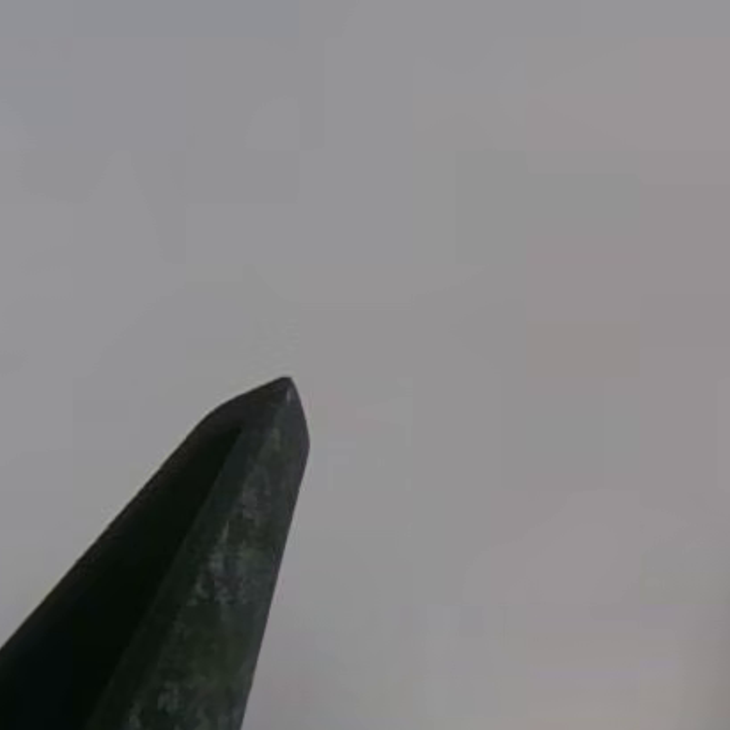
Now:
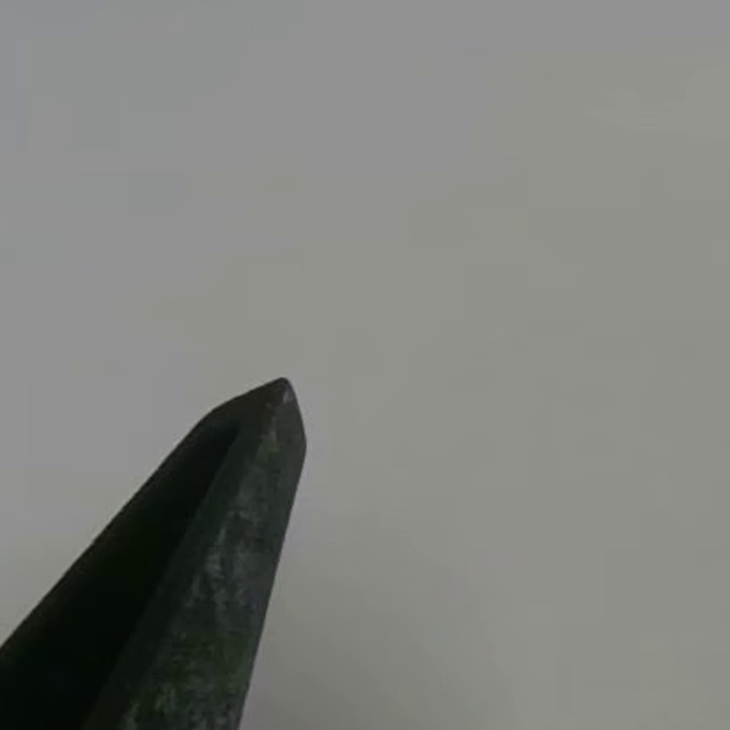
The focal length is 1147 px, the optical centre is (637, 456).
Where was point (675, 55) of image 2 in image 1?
[616, 169]
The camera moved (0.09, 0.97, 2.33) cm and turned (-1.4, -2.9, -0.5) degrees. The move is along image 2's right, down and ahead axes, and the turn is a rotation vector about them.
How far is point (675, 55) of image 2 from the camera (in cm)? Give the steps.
In image 1: (616, 169)
Lens distortion: small
Corrected for the turn = (616, 169) rotated by (1.4, 2.9, 0.5) degrees = (677, 139)
Shift in y = 139 - 55 = 84 px
Pixels from centre = 139 - 456 = -317 px
Depth = (focal length * move down - pixels from centre * move ahead) / shift = (1147 * 0.97 - (-317) * 2.33) / 84 = (1112.59 - (-738.61)) / 84 = 1851.2 / 84 = 22.0 cm
